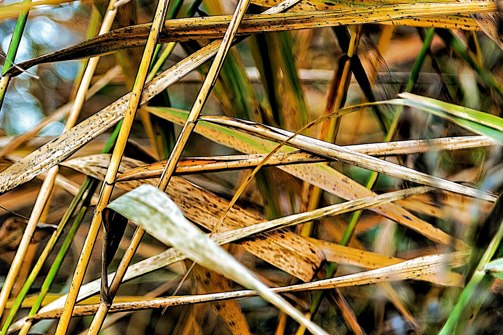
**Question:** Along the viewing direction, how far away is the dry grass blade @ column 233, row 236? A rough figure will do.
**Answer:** 29 cm

